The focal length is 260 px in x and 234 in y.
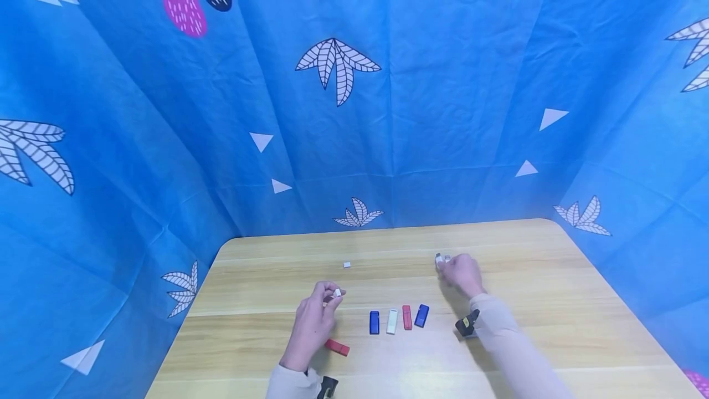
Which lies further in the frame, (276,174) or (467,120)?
(276,174)

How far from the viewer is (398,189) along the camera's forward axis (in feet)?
2.271

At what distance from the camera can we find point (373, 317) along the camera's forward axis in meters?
0.596

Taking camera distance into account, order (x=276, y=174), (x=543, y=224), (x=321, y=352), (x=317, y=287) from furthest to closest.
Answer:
1. (x=543, y=224)
2. (x=276, y=174)
3. (x=321, y=352)
4. (x=317, y=287)

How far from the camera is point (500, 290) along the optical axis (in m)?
0.612

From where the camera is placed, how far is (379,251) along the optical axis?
2.439 feet

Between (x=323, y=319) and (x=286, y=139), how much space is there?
16.34 inches

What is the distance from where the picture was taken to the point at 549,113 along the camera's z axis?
54.3cm

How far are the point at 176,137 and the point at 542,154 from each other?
0.845m

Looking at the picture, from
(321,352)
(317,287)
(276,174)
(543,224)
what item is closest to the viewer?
(317,287)

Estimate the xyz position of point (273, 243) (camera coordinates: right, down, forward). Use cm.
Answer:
(-26.1, 15.0, 79.7)

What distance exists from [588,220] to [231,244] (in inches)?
39.75

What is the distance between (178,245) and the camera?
63.9 centimetres

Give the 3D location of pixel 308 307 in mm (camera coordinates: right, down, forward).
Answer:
(-87, 203, 444)

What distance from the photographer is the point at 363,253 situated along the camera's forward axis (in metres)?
0.746

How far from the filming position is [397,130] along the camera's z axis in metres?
0.573

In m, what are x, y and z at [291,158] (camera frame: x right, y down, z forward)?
(-0.160, -0.108, 0.622)

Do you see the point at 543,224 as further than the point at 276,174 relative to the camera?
Yes

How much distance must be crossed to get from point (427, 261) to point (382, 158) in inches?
12.99

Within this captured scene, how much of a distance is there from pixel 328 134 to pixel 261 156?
17.6cm

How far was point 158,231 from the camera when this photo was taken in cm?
58.4

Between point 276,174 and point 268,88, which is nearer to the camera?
point 268,88

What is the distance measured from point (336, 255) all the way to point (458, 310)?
0.345 meters
